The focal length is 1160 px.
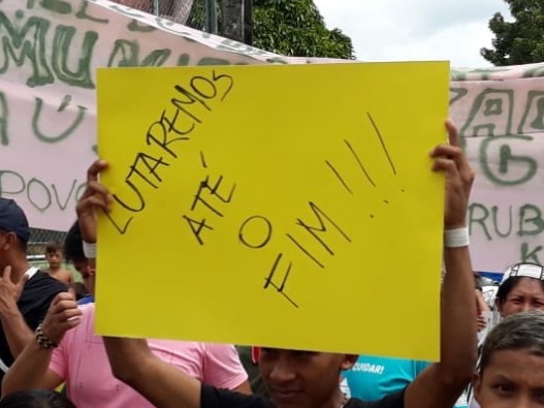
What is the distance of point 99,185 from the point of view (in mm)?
2587

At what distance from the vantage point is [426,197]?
2291 millimetres

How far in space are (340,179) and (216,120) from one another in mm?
325

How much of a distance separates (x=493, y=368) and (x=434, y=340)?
0.41 meters

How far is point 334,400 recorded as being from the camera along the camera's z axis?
102 inches

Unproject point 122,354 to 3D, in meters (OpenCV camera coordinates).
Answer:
(-0.36, 0.36, 2.75)

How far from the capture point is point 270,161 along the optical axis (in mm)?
2461

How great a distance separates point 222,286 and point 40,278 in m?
1.90

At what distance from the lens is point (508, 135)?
4.53 m

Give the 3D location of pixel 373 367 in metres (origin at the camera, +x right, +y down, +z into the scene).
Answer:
(0.30, 0.49, 3.47)

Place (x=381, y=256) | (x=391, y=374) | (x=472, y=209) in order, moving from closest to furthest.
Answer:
1. (x=381, y=256)
2. (x=391, y=374)
3. (x=472, y=209)

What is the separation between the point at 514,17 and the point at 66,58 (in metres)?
32.7

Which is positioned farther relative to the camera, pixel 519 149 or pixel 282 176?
pixel 519 149

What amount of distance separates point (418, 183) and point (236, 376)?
1.42 m

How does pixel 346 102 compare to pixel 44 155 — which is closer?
pixel 346 102

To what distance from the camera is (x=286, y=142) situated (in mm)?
2450

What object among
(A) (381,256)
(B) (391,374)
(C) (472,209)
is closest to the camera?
(A) (381,256)

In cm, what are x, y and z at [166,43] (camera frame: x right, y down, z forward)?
(-43, -65, 473)

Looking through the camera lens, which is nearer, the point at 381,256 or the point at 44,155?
the point at 381,256

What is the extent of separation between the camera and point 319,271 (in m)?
2.36

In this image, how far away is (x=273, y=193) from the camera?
2.45 m

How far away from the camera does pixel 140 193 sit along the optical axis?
2572 millimetres

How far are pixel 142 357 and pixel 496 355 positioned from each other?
83 cm
